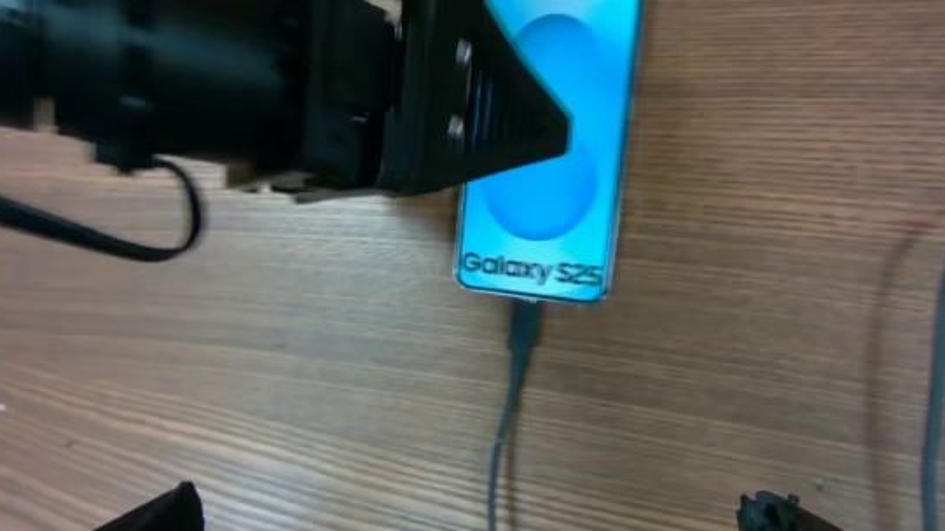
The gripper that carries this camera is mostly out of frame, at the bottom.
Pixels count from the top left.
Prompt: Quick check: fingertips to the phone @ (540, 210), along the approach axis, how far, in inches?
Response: Approximately 6.8 inches.

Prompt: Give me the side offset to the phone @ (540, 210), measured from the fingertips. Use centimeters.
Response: 2.8 centimeters to the right.

